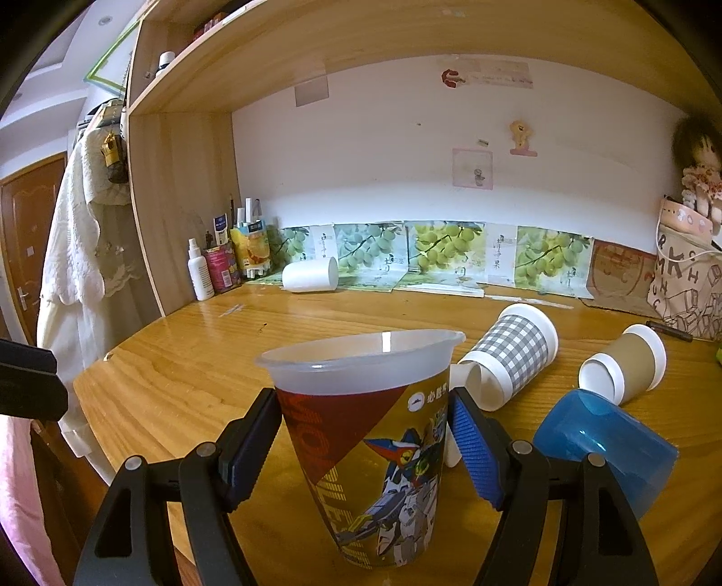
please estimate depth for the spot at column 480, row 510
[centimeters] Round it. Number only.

14

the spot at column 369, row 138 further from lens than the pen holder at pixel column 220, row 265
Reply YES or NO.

NO.

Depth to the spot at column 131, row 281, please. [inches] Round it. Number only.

18

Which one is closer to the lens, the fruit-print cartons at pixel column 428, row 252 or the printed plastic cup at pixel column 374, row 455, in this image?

printed plastic cup

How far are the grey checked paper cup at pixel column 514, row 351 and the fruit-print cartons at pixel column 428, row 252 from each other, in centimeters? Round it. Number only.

35

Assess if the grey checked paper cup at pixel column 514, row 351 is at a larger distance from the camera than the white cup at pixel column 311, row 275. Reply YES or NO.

NO.

